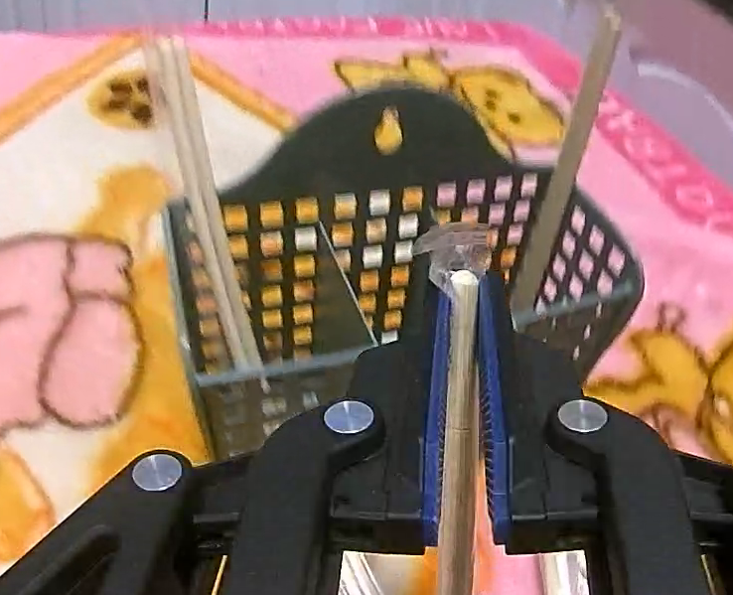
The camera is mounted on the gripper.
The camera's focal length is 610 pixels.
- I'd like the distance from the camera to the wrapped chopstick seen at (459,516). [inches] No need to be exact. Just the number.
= 5
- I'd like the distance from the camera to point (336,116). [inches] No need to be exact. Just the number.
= 8
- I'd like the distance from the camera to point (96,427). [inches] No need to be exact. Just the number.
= 11
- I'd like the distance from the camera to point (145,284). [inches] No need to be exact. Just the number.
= 13
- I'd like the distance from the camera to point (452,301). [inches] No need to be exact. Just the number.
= 4
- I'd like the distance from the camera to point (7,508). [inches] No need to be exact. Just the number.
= 9
